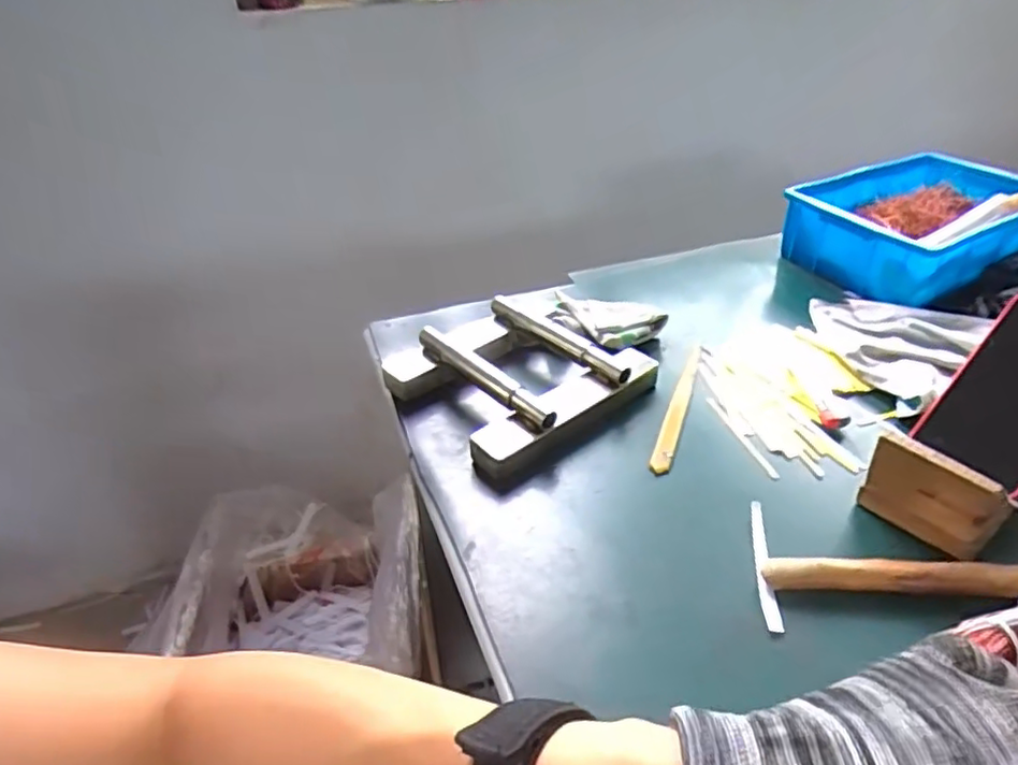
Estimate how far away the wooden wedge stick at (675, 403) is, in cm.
63.4
